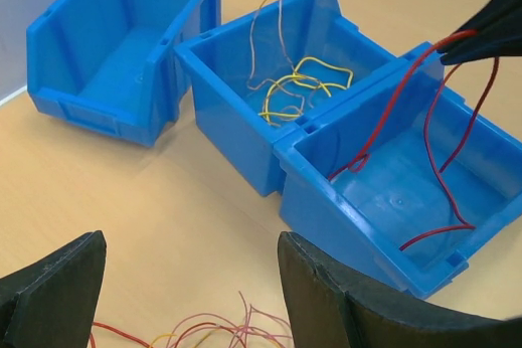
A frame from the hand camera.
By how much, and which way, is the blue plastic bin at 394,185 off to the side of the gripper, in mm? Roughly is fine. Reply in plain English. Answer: The lateral move that lines the hand up with the blue plastic bin at 394,185 is 207 millimeters right.
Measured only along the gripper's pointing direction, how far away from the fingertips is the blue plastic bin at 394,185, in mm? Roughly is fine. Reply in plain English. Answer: Along where the gripper points, the separation between its tips and the blue plastic bin at 394,185 is 189 millimeters.
